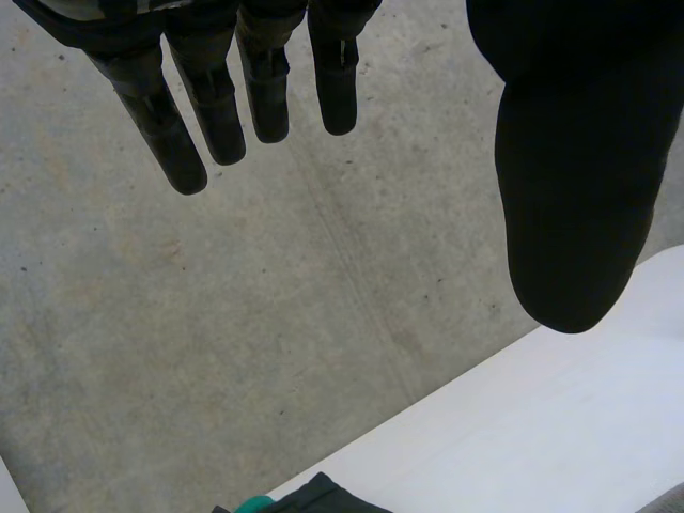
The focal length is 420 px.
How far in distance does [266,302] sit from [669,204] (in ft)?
2.862

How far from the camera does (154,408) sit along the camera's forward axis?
629 mm

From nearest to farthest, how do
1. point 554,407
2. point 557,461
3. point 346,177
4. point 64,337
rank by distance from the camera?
point 557,461
point 554,407
point 64,337
point 346,177

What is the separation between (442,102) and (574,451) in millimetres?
609

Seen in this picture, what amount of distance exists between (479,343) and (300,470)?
379mm

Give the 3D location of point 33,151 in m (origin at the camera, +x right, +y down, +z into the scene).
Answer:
(-0.458, -0.161, 0.615)

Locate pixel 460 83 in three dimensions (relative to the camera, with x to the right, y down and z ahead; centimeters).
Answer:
(22.2, -33.5, 79.3)

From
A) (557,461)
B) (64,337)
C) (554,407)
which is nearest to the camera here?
(557,461)

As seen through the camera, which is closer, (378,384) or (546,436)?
(546,436)

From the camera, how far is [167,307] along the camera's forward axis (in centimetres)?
64.3

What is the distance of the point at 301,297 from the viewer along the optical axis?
2.274 feet

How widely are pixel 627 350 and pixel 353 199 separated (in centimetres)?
46.3

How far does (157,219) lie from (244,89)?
25.7 cm

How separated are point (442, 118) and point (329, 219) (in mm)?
294

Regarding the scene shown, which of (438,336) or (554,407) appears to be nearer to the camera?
(554,407)

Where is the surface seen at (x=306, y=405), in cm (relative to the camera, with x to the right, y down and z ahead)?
(-6.0, 23.7, 68.2)

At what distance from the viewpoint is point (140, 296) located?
25.01 inches

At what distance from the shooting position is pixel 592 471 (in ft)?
1.277

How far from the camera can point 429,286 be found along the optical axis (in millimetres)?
748

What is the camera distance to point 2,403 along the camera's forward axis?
1.916 feet

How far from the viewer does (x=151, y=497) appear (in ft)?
2.033

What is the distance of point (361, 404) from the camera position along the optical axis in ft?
2.311
